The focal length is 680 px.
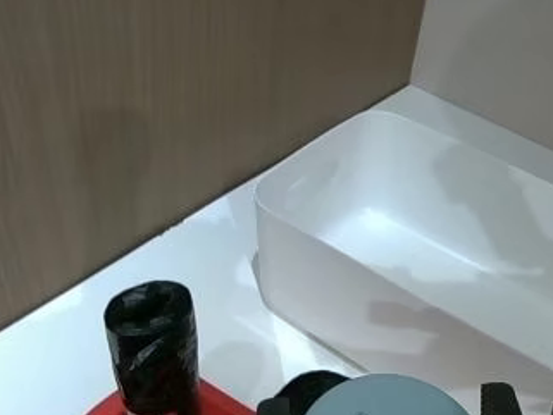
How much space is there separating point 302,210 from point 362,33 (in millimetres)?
262

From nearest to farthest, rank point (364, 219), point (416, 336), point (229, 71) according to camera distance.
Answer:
point (416, 336), point (229, 71), point (364, 219)

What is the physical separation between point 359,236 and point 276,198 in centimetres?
13.7

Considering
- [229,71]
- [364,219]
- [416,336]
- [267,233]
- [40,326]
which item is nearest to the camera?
[416,336]

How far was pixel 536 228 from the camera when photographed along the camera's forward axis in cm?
59.4

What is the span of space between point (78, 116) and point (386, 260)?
1.016ft

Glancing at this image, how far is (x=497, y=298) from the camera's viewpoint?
62.2 centimetres

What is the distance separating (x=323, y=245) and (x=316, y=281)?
0.044 metres

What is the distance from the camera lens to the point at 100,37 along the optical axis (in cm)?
50.4

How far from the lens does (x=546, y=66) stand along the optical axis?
78.4 centimetres

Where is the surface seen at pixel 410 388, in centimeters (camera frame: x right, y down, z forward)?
(3.7, 4.9, 18.2)

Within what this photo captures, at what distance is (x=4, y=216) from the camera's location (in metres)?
0.518

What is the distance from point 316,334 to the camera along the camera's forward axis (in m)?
0.571

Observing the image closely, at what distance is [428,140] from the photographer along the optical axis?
0.630 meters

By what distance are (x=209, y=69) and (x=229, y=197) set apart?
161 mm

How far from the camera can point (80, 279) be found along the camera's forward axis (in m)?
0.615

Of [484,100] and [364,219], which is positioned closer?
[364,219]

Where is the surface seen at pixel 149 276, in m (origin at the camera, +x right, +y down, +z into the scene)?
(-0.113, 0.062, 0.630)

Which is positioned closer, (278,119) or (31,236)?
(31,236)

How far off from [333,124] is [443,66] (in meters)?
0.182

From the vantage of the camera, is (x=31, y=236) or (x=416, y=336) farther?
(x=31, y=236)

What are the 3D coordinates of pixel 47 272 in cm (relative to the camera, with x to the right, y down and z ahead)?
(-18.5, 5.3, 58.0)

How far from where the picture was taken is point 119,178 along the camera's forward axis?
589 mm
